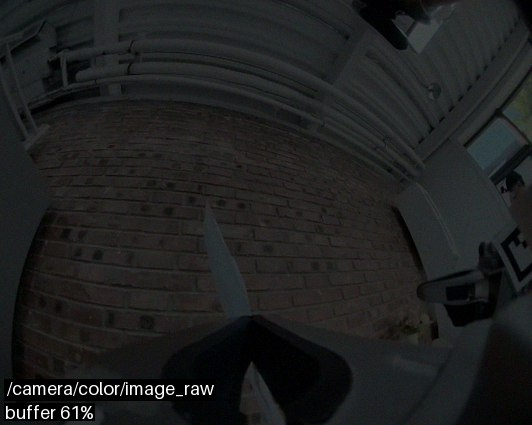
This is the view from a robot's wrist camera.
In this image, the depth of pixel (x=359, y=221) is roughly 88.1 centimetres.
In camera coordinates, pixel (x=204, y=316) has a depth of 33.6 centimetres.
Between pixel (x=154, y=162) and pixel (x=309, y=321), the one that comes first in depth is pixel (x=309, y=321).
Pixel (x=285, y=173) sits 83.8 centimetres from the camera.
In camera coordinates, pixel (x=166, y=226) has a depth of 43.5 centimetres.
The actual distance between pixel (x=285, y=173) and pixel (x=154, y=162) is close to 62.3 centimetres.
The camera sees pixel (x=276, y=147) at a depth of 98.0 centimetres.
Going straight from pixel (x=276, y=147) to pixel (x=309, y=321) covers 93.8 centimetres.
